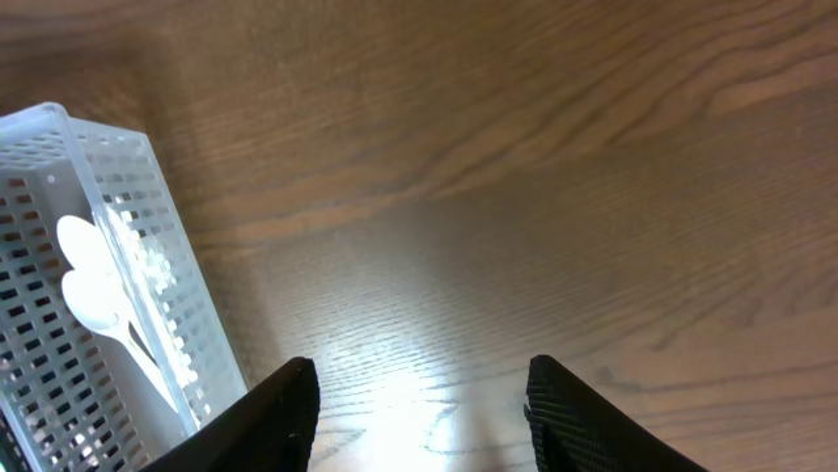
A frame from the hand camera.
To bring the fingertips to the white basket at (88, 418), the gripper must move 26.2 centimeters to the left, 20.2 centimeters down and 17.0 centimeters forward.
